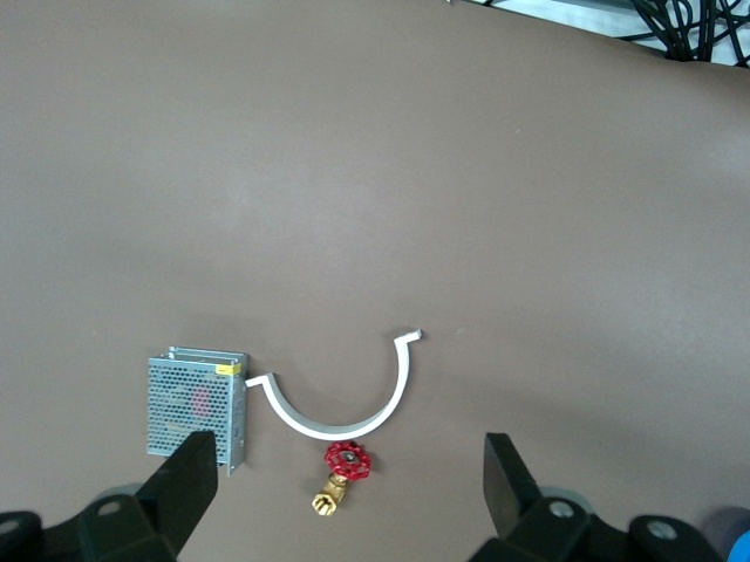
**Question:** What's the remaining forward stroke to the red valve located at (348, 460)?
A. 469 millimetres
B. 299 millimetres
**Answer:** B

**Question:** tell me up or down in the wrist image to point at the red valve located at (348, 460)
A. up
B. down
**Answer:** B

**Question:** left/right distance from the fingertips to the red valve located at (348, 460)
A. right: 22 millimetres
B. left: 22 millimetres
**Answer:** B

